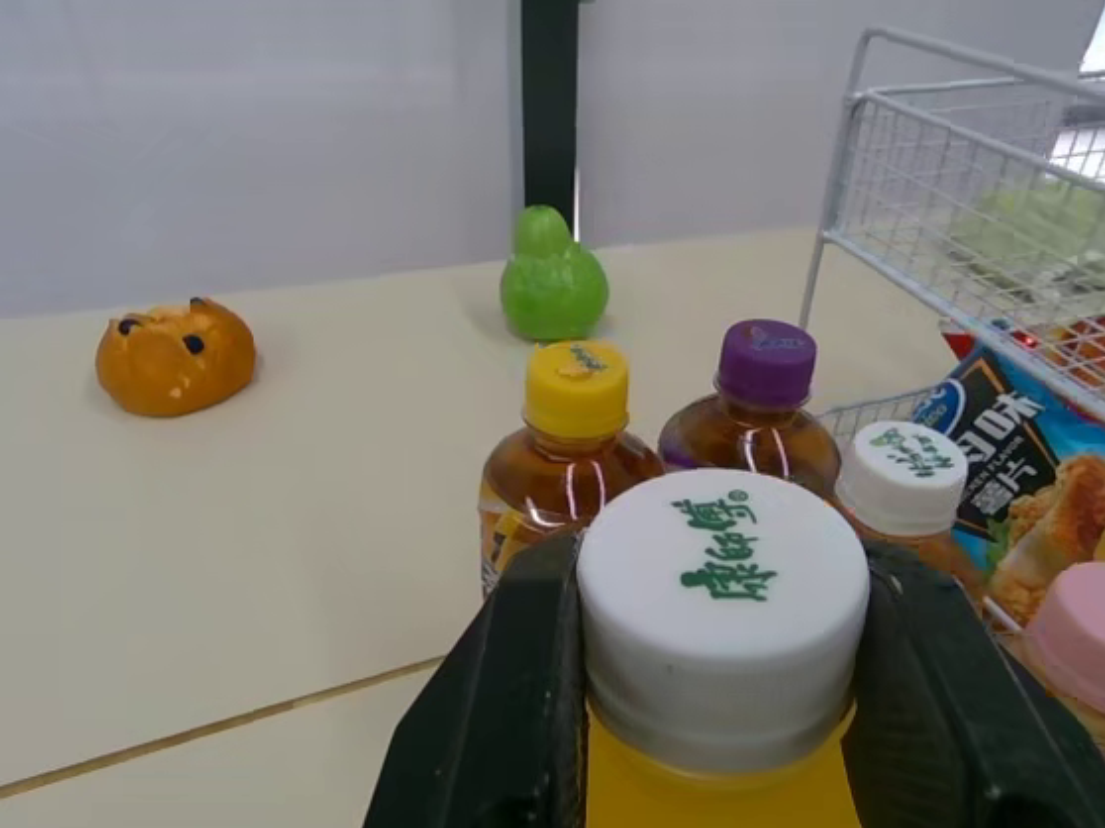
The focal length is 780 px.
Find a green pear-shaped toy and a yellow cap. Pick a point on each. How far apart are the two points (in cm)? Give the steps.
Green pear-shaped toy: at (551, 278), depth ≈ 51.6 cm
Yellow cap: at (579, 381), depth ≈ 21.6 cm
Offset in the image plane ≈ 11.1 cm
Depth offset = 51.6 - 21.6 = 30.0 cm
Total distance = √(offset in the image plane² + depth offset²) = √(11.1² + 30.0²) = 32.0 cm
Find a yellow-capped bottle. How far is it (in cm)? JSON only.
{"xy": [557, 470], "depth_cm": 22.6}
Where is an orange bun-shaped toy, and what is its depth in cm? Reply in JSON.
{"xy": [169, 361], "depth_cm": 43.1}
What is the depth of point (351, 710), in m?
0.300
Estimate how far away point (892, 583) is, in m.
0.080
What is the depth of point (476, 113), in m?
0.722
